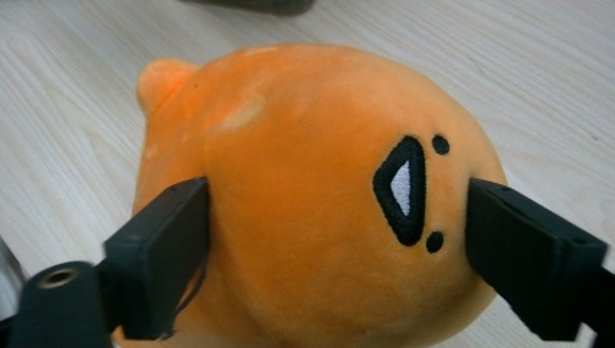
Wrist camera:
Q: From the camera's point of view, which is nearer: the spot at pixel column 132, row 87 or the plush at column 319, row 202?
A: From the camera's viewpoint, the closer of the spot at pixel column 132, row 87 and the plush at column 319, row 202 is the plush at column 319, row 202.
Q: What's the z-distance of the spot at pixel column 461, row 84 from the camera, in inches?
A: The depth of the spot at pixel column 461, row 84 is 8.8 in.
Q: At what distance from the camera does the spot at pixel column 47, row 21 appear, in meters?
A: The estimated depth of the spot at pixel column 47, row 21 from the camera is 0.232 m.
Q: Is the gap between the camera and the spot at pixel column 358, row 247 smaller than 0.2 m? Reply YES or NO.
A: YES
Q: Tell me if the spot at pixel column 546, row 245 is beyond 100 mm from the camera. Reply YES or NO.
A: NO
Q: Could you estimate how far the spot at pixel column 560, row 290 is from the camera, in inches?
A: From the viewpoint of this photo, the spot at pixel column 560, row 290 is 2.5 in away.
